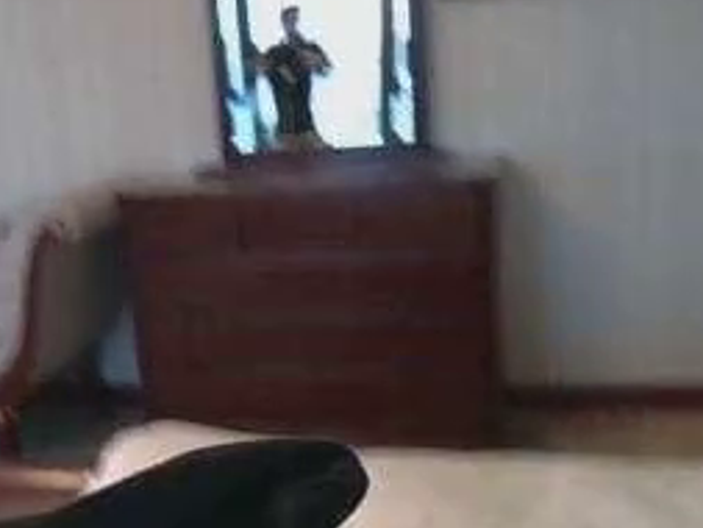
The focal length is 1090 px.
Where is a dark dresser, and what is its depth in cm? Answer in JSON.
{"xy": [315, 295], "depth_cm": 328.2}
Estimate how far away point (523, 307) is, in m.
3.596
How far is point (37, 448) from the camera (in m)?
3.580
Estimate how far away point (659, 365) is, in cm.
352.7
